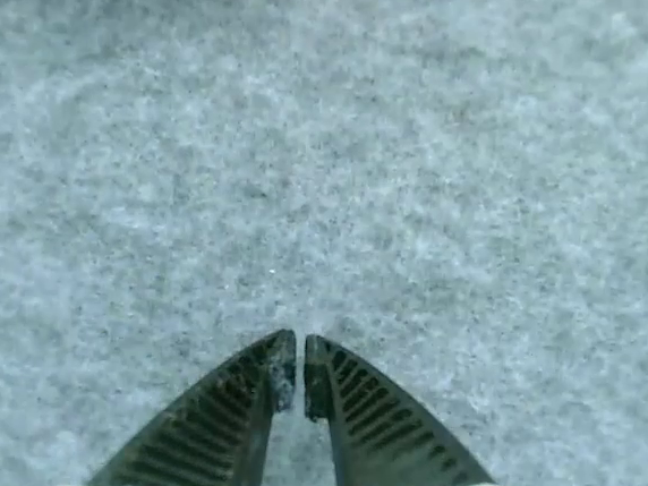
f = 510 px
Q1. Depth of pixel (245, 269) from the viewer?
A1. 142 millimeters

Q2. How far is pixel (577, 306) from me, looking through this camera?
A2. 136 millimeters

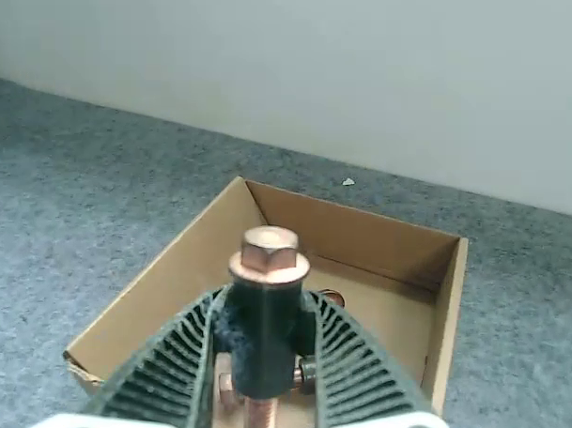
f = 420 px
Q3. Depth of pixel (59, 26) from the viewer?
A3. 474 millimeters

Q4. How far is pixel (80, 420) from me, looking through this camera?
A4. 71 millimeters

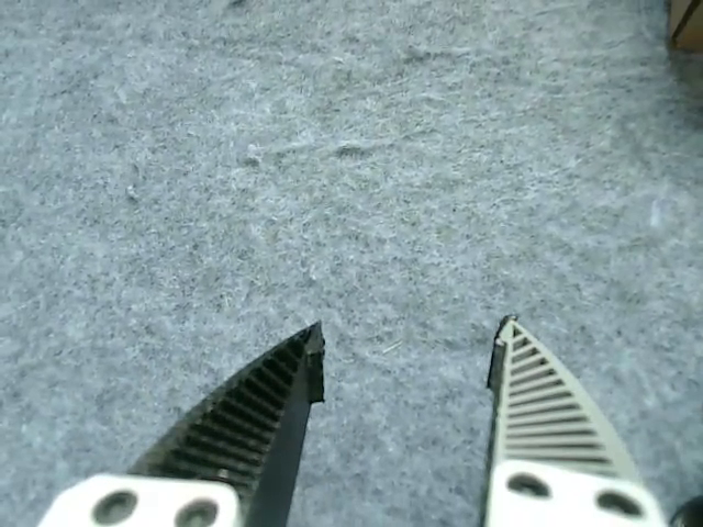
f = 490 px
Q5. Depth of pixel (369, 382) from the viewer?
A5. 148 millimeters

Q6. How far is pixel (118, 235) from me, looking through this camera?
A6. 177 millimeters

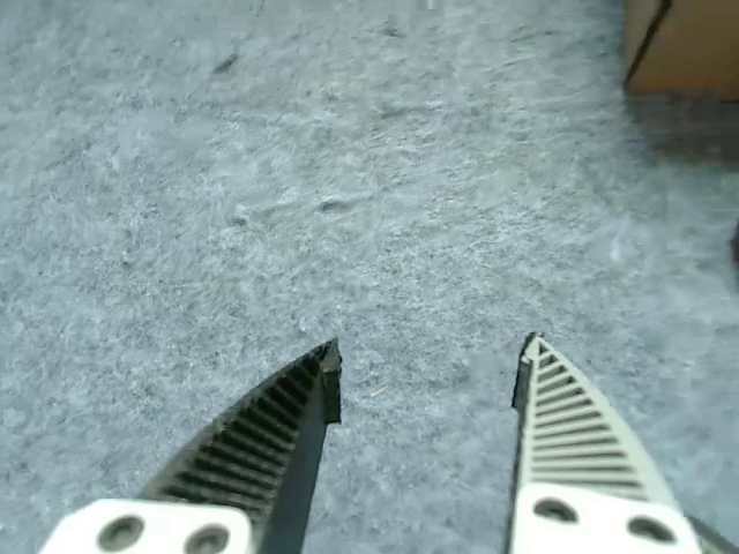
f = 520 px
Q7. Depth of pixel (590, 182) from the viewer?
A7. 171 millimeters

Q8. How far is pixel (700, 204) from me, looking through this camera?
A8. 163 millimeters

